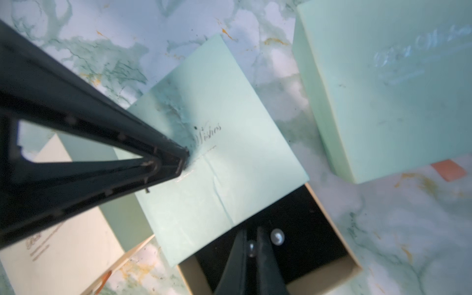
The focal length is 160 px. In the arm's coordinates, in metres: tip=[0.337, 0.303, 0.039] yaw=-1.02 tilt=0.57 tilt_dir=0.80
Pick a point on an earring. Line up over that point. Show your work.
Earring: at (251, 249)
Spot straight below the gripper: (246, 238)
Error right in the image ≈ 0.005 m
Error up in the image ≈ 0.003 m
Image right, in the arm's axes = (cos(yaw), sin(yaw)) = (cos(-1.02), sin(-1.02)) = (0.523, -0.852)
Image up, in the arm's axes = (-sin(yaw), cos(yaw)) = (0.852, 0.523)
Move = error right × image right + error up × image up = 0.005 × (0.523, -0.852) + 0.003 × (0.852, 0.523) = (0.005, -0.003) m
Goal = tip + move = (0.337, 0.303) + (0.005, -0.003) = (0.342, 0.300) m
Length of the move = √(0.005² + (-0.003)²) = 0.006 m
Lined up to begin with (within 0.02 m)? 0.006 < 0.02, so yes
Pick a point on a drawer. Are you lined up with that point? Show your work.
Drawer: at (332, 275)
Spot straight below the gripper: (246, 238)
Error right in the image ≈ 0.045 m
Error up in the image ≈ -0.011 m
Image right, in the arm's axes = (cos(yaw), sin(yaw)) = (cos(-1.02), sin(-1.02)) = (0.523, -0.852)
Image up, in the arm's axes = (-sin(yaw), cos(yaw)) = (0.852, 0.523)
Move = error right × image right + error up × image up = 0.045 × (0.523, -0.852) + (-0.011) × (0.852, 0.523) = (0.014, -0.044) m
Goal = tip + move = (0.337, 0.303) + (0.014, -0.044) = (0.351, 0.259) m
Length of the move = √(0.014² + (-0.044)²) = 0.046 m
Lined up (within 0.02 m)? 0.046 ≥ 0.02, so no
